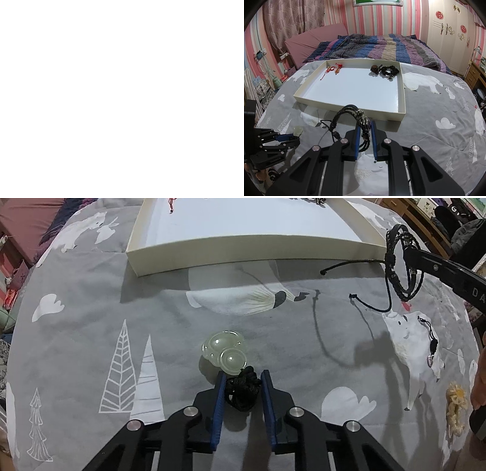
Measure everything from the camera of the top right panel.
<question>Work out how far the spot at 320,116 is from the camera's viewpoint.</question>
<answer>Approx. 23 cm</answer>
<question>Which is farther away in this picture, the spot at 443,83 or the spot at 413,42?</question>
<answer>The spot at 413,42</answer>
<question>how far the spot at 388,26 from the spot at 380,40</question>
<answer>Approx. 127 cm</answer>
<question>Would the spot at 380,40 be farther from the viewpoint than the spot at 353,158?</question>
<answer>Yes</answer>
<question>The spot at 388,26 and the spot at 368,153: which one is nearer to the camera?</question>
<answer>The spot at 368,153</answer>
